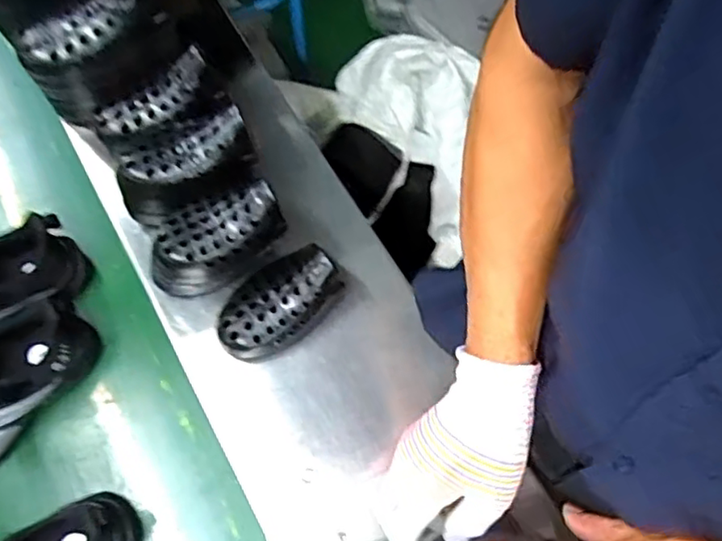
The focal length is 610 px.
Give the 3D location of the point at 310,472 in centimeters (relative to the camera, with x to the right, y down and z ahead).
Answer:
(-4.7, 18.3, 54.5)

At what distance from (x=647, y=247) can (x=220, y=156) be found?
39.1cm

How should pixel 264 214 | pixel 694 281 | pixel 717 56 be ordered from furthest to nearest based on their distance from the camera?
1. pixel 264 214
2. pixel 694 281
3. pixel 717 56

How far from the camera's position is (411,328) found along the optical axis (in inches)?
23.99

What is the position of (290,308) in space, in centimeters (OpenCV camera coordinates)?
(-6.7, 3.5, 55.6)

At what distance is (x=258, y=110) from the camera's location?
0.676 metres

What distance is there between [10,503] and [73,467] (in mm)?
64

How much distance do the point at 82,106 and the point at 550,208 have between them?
19.21 inches

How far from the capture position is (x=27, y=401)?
0.525m

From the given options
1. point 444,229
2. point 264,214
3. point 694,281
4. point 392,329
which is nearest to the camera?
point 694,281

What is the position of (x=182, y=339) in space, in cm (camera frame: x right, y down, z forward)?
(-18.0, 6.9, 59.6)

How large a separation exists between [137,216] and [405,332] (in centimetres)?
29.2

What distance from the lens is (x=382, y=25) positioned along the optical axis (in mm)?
1661

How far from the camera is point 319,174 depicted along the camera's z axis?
0.642m

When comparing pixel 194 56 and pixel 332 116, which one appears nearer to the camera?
pixel 194 56

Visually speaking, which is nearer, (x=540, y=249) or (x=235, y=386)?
(x=540, y=249)

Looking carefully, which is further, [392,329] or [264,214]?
[392,329]

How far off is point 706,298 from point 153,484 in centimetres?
47.5

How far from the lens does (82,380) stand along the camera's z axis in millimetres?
576

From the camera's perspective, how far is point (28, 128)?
675mm

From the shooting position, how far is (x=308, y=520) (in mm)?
529

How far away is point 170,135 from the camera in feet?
1.840
